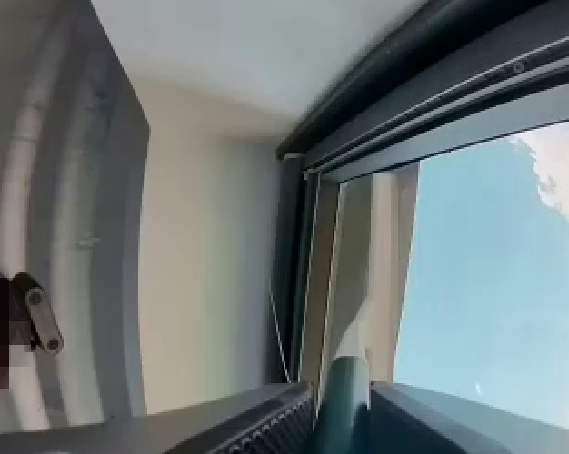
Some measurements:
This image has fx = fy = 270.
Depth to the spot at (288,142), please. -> 0.474 meters
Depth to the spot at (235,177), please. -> 0.545 meters
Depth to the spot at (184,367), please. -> 0.510 meters
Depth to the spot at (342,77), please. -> 0.269 meters
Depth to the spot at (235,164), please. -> 0.544 meters
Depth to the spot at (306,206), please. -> 0.450 meters
